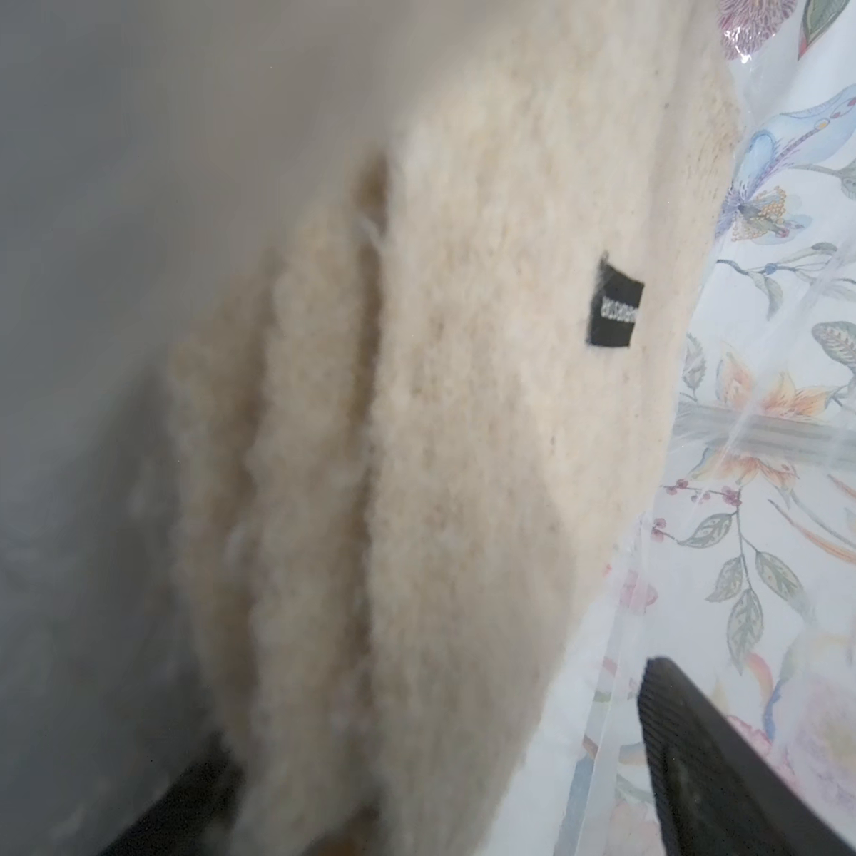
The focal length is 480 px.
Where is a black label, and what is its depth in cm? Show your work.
Position in the image: (615, 310)
Edge pixels: (606, 347), (622, 272)
Apparent size = sqrt((622 - 606)^2 + (347 - 272)^2) = 77 px
Physical size: about 2.2 cm
Distance from the camera = focal length * physical size / apparent size = 480 * 2.2 / 77 = 13.7 cm
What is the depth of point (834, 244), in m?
0.48
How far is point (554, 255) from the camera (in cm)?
10.9
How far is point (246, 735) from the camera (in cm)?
7.1
